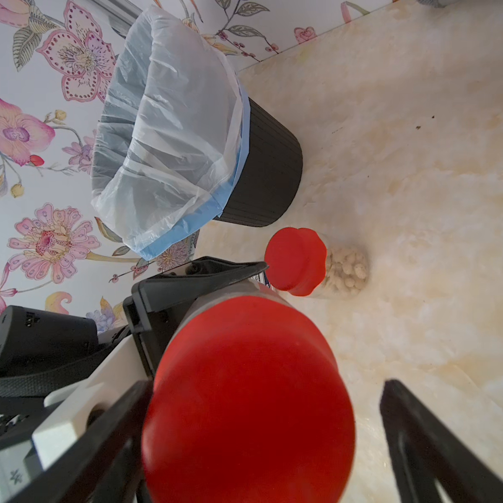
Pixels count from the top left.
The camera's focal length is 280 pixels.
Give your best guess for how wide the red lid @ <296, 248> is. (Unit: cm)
About 7.0 cm
